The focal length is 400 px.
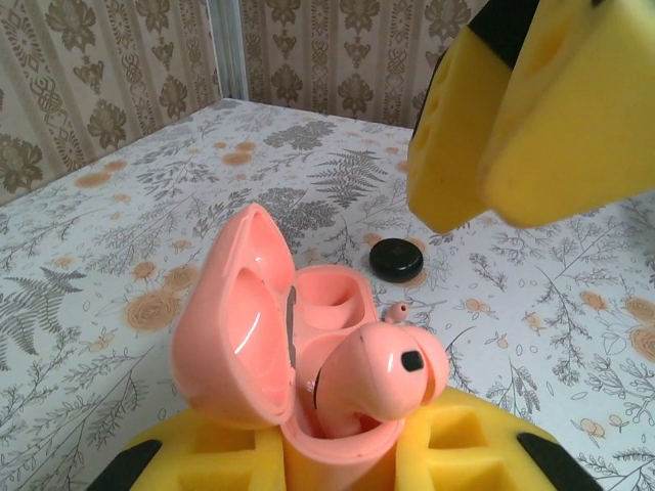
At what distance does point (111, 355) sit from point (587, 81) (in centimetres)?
32.4

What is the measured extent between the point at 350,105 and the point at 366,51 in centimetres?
10.0

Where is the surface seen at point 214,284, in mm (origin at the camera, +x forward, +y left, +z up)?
(62, 18, -6)

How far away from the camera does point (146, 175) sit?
20.12 inches

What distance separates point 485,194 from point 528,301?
30.4 centimetres

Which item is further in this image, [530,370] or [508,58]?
[530,370]

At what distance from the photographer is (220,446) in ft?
0.22

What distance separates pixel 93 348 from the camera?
0.30 m

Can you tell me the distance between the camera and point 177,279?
357mm

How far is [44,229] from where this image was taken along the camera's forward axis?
414 mm

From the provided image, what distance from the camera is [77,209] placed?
44.7 cm

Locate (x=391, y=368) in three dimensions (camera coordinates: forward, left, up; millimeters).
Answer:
(55, -8, -17)

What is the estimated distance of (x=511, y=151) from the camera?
71 millimetres

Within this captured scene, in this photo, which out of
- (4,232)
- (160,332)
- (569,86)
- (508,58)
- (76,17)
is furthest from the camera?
(76,17)

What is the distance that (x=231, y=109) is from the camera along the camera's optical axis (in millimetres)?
707

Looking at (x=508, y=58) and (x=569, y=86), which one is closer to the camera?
(x=569, y=86)

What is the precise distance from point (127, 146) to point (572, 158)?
2.051 feet
